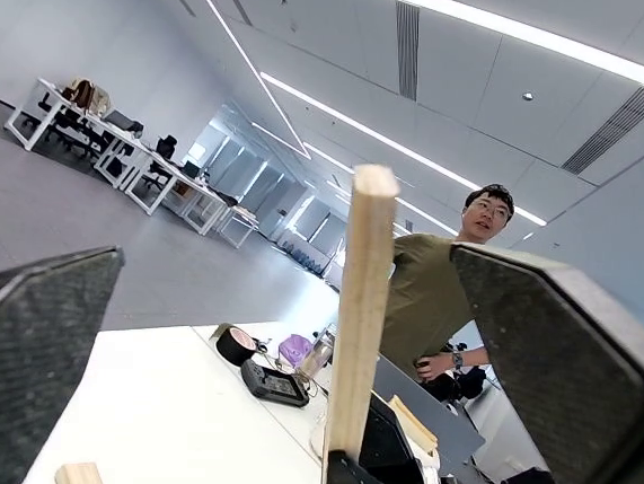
- distance camera pixel <95, 309>
Report lengths in cm. Return JSON.
- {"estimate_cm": 8.1}
- Depth estimate for pixel <8, 281>, please. Report lengths in cm. Return JSON.
- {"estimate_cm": 5.6}
- Guess how far pixel <292, 359> is from the lens. Report lengths in cm. Return JSON.
- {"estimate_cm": 103.1}
- Which is more close to camera, pixel <612, 25> or pixel <518, 380>? Return JSON.
- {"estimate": "pixel <518, 380>"}
- Tell me how far into the scene pixel <59, 326> sits, measured from the camera. Report lengths in cm. Return JSON.
- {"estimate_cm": 6.6}
- Report the depth value at pixel <437, 337>. Report lengths in cm. Return JSON.
- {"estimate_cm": 128.8}
- I need the actual distance from pixel <292, 359> to pixel <8, 281>, not the on-screen one. Report lengths in cm. Return JSON.
- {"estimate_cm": 103.7}
